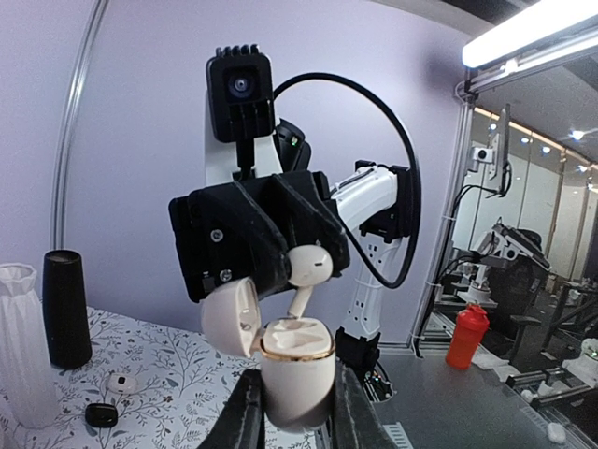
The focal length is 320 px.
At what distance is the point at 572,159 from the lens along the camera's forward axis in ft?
11.473

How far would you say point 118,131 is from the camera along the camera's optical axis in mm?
697

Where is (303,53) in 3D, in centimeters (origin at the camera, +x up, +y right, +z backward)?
(40.4, 1.7, -70.3)

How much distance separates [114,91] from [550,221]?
16.664ft

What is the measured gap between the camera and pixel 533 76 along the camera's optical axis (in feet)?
1.536

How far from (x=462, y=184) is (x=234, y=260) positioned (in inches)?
30.32

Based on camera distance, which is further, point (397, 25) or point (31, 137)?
point (397, 25)

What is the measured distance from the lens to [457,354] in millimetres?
727

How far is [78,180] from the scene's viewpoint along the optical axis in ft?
2.313

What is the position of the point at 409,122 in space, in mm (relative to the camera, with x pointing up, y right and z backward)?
(247, 285, -743)

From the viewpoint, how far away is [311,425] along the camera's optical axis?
8.0 centimetres

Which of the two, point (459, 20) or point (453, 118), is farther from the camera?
point (459, 20)

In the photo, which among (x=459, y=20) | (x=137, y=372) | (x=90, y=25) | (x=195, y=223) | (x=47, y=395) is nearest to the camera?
(x=195, y=223)

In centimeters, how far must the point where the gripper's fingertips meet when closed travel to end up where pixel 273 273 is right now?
3.8

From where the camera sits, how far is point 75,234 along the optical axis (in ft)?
2.375

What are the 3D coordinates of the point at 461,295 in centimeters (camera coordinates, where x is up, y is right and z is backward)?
(-34.3, 76.1, -131.3)

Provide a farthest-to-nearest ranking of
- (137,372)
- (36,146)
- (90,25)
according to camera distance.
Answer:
1. (90,25)
2. (36,146)
3. (137,372)

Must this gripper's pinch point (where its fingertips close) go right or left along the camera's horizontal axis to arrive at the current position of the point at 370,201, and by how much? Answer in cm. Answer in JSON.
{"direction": "right", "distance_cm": 9.8}

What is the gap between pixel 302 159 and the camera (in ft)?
0.955

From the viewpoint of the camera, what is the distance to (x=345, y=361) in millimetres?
562

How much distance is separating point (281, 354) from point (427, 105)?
81.4 cm

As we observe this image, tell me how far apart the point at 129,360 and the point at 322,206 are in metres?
0.609

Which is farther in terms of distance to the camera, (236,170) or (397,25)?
(397,25)

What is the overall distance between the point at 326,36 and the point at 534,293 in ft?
6.750

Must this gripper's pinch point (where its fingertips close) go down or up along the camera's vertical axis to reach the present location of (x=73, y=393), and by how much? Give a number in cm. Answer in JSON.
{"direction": "down", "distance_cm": 24.1}

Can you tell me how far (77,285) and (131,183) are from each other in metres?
0.330

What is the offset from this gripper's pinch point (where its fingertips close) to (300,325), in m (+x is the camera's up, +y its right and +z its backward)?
(0.019, 0.001, -0.002)
